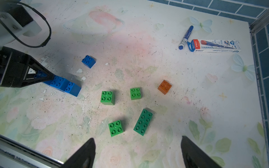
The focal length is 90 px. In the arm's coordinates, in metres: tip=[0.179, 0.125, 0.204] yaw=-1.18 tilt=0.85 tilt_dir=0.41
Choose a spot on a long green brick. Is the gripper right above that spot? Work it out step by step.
Long green brick: at (143, 122)
Where the gripper would land: (137, 132)
Error right in the image ≈ 0.017 m
Error up in the image ≈ 0.025 m
Image right, in the arm's axes = (cos(yaw), sin(yaw)) = (cos(-1.18), sin(-1.18)) = (0.381, -0.925)
Image up, in the arm's axes = (-sin(yaw), cos(yaw)) = (0.925, 0.381)
Move = error right × image right + error up × image up = 0.017 × (0.381, -0.925) + 0.025 × (0.925, 0.381) = (0.030, -0.006) m
New position = tip + move = (0.179, 0.125) + (0.030, -0.006) = (0.209, 0.119) m
Distance to move = √(0.030² + (-0.006)²) = 0.031 m
Lined up (within 0.02 m)? 0.031 ≥ 0.02, so no
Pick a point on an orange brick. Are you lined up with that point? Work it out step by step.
Orange brick: at (165, 86)
Where the gripper would land: (137, 132)
Error right in the image ≈ 0.089 m
Error up in the image ≈ 0.126 m
Image right, in the arm's axes = (cos(yaw), sin(yaw)) = (cos(-1.18), sin(-1.18)) = (0.381, -0.925)
Image up, in the arm's axes = (-sin(yaw), cos(yaw)) = (0.925, 0.381)
Move = error right × image right + error up × image up = 0.089 × (0.381, -0.925) + 0.126 × (0.925, 0.381) = (0.150, -0.034) m
New position = tip + move = (0.179, 0.125) + (0.150, -0.034) = (0.329, 0.091) m
Distance to move = √(0.150² + (-0.034)²) = 0.154 m
Lined up (within 0.02 m)? 0.154 ≥ 0.02, so no
